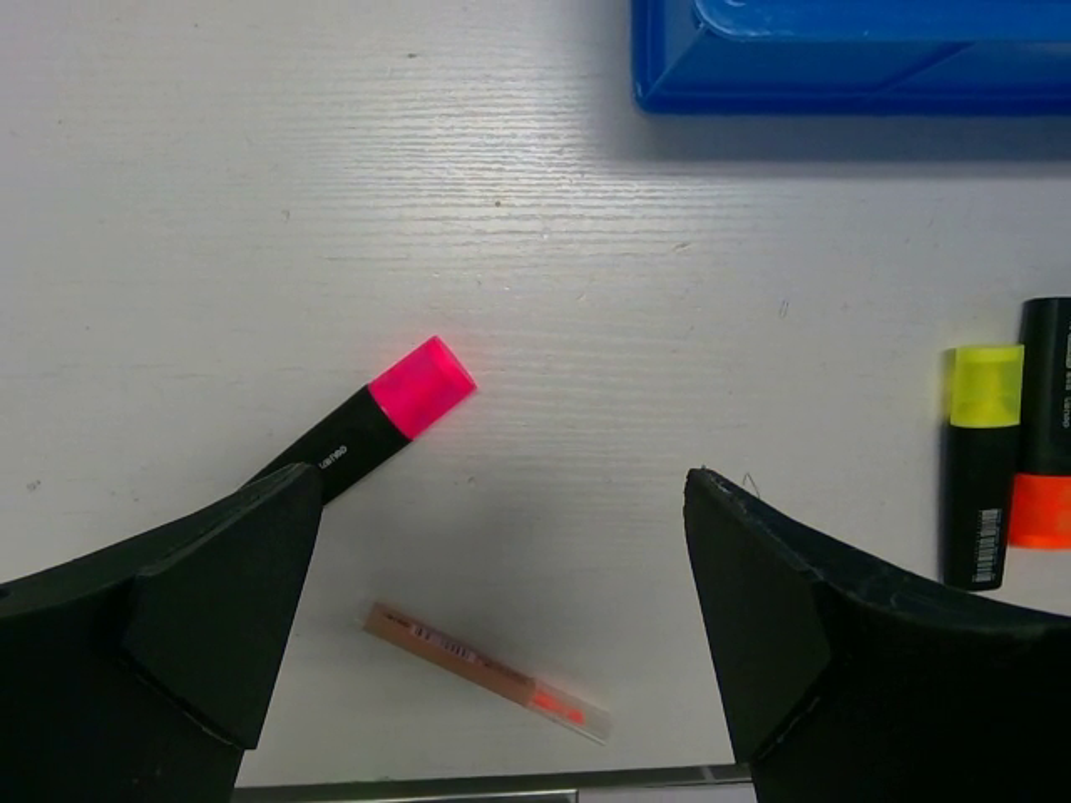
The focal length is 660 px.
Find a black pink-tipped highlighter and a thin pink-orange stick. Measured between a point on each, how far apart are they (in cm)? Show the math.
Black pink-tipped highlighter: pixel (375, 417), depth ≈ 24.2 cm
Thin pink-orange stick: pixel (486, 673), depth ≈ 26.9 cm
Gap in the image plane ≈ 11.2 cm
Depth gap = 26.9 − 24.2 = 2.7 cm
Total distance = √(gap in the image plane² + depth gap²) = √(11.2² + 2.7²) = 11.5 cm
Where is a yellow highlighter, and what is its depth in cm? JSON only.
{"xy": [976, 485], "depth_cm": 26.7}
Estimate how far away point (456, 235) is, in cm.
25.0
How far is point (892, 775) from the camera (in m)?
0.07
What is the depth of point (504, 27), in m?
0.24
